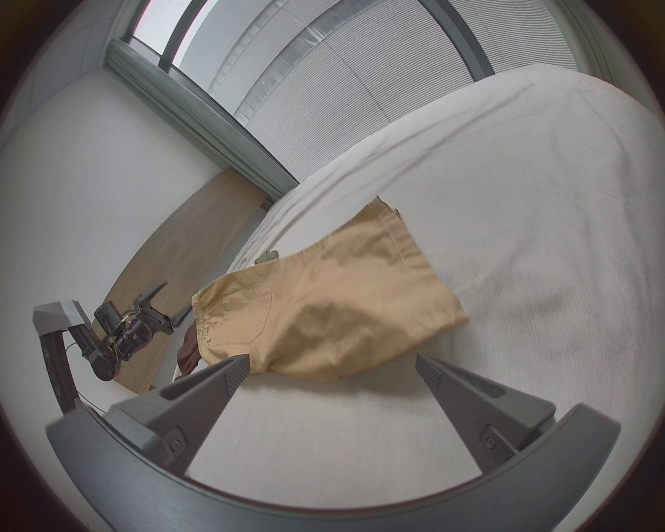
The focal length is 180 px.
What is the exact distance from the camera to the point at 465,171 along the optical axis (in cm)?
20.3

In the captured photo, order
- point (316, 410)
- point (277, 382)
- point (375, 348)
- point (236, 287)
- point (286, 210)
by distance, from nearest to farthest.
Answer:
point (375, 348), point (316, 410), point (277, 382), point (236, 287), point (286, 210)

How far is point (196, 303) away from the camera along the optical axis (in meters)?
0.359

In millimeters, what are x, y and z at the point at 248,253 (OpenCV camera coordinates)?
(-392, -64, 802)

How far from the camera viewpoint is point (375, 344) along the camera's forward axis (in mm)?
118

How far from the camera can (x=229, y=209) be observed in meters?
1.074

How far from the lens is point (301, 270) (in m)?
0.324

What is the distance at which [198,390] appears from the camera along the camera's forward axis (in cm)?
4.8

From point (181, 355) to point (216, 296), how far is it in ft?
0.990

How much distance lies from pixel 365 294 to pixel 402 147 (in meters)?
0.445

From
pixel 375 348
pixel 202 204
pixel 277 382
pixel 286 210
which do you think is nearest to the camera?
pixel 375 348

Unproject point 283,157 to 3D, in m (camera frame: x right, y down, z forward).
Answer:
(-0.363, -0.823, 1.205)

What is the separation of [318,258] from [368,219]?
106mm

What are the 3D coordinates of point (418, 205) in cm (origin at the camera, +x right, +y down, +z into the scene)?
(12.3, -8.7, 23.3)

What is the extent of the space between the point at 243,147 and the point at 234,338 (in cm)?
125.4

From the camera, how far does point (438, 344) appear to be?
122 millimetres

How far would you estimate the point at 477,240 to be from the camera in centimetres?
14.5

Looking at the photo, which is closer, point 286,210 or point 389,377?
point 389,377

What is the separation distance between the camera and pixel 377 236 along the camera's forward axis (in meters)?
0.233

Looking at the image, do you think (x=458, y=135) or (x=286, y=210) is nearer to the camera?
(x=458, y=135)

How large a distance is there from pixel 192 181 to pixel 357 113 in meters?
1.166

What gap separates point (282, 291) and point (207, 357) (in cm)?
19.6

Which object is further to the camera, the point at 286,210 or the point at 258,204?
the point at 258,204
